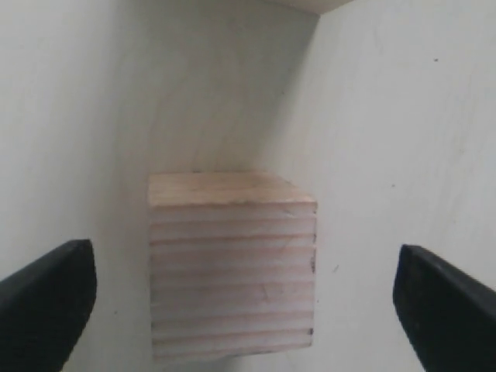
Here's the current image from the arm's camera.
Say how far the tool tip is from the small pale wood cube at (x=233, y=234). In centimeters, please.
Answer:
The small pale wood cube at (x=233, y=234) is 1.8 cm away.
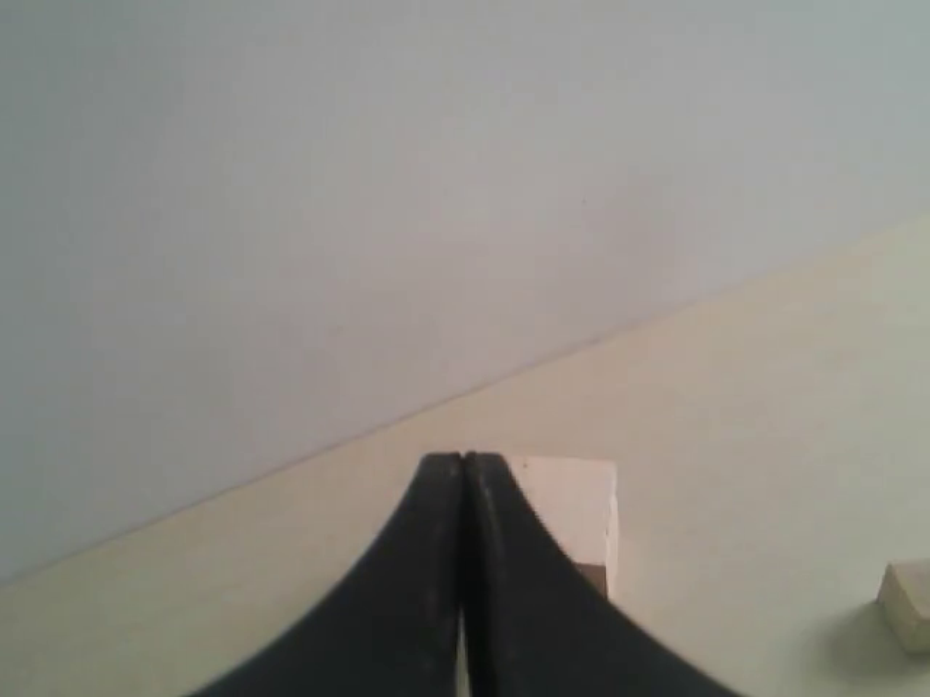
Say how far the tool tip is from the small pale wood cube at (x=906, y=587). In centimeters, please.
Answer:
The small pale wood cube at (x=906, y=587) is 41.7 cm away.
